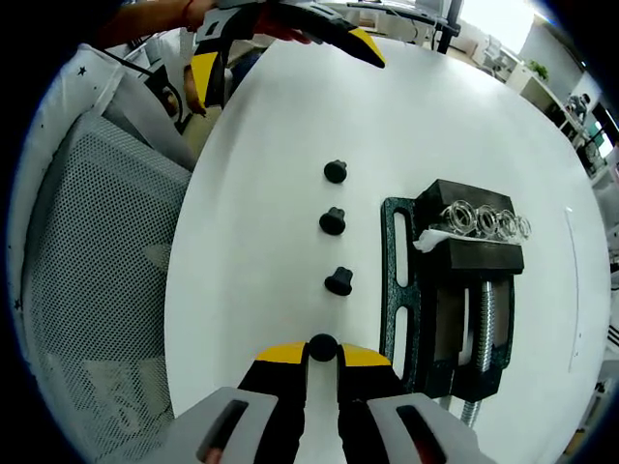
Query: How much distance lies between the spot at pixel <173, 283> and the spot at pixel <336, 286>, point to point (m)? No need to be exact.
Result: About 0.14 m.
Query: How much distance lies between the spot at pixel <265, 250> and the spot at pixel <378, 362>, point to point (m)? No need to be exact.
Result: About 0.11 m.
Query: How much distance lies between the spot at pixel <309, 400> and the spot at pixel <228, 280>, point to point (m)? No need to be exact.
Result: About 0.11 m.
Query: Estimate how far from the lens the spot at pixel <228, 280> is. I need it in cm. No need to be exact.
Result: About 15 cm.
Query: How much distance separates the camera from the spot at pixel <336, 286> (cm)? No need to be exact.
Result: About 13 cm.
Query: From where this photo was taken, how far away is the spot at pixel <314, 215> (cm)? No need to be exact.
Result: About 16 cm.
